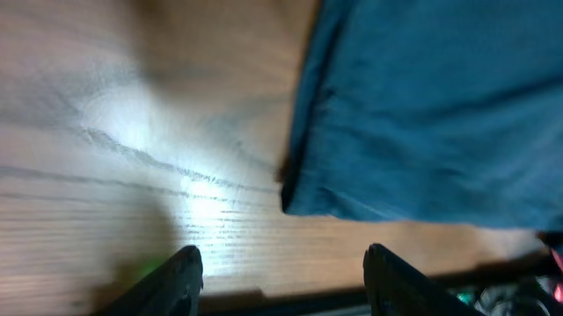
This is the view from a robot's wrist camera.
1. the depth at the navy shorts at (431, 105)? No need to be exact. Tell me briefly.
The navy shorts at (431, 105) sits 23 centimetres from the camera.
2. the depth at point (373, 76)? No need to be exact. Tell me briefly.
Point (373, 76) sits 20 centimetres from the camera.
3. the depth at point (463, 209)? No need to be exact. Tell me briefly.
Point (463, 209) sits 30 centimetres from the camera.
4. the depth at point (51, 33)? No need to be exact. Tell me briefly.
Point (51, 33) sits 13 centimetres from the camera.
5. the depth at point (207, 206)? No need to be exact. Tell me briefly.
Point (207, 206) sits 21 centimetres from the camera.
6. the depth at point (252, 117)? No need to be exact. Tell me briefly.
Point (252, 117) sits 19 centimetres from the camera.
